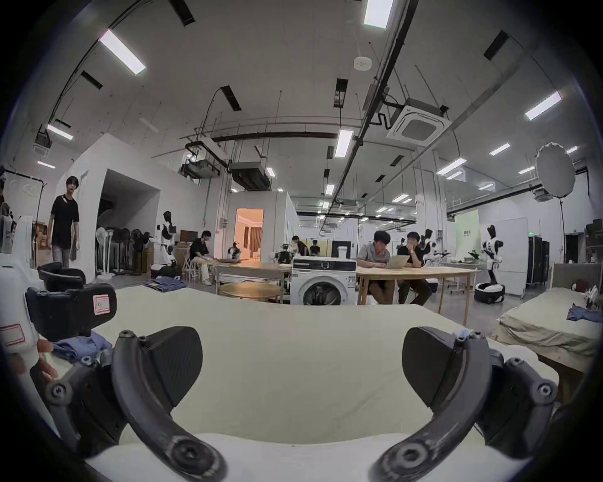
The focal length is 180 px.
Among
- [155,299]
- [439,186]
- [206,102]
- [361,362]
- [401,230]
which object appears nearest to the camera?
[361,362]

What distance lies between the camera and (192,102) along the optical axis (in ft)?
12.658

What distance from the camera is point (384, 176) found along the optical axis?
8.805 meters

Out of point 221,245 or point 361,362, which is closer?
point 361,362

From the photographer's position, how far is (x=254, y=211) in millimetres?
7010

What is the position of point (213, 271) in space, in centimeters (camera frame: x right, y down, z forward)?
(-206.9, 71.7, 383.6)

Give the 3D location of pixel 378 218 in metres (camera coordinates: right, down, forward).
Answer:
(4.151, -1.214, 9.008)

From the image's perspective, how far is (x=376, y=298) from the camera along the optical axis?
6.979 feet

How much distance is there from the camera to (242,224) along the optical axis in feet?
22.930

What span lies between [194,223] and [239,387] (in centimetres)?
654.3

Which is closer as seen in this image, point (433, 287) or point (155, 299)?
point (155, 299)

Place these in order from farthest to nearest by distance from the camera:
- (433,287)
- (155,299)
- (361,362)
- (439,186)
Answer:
(439,186)
(433,287)
(155,299)
(361,362)

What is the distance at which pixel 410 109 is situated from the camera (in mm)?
2082

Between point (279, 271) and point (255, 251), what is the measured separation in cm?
547.8

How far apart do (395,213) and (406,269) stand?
8.570 metres

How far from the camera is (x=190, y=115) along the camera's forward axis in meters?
4.473

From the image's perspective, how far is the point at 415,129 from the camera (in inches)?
99.58

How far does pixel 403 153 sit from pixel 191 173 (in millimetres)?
8601

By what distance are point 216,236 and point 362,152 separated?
695.2 centimetres

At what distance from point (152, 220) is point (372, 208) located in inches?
396.73

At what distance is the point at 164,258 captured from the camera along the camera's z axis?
10.331 feet

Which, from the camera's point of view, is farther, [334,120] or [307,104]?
[334,120]

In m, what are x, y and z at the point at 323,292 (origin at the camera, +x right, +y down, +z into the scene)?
(0.206, 0.480, 1.609)
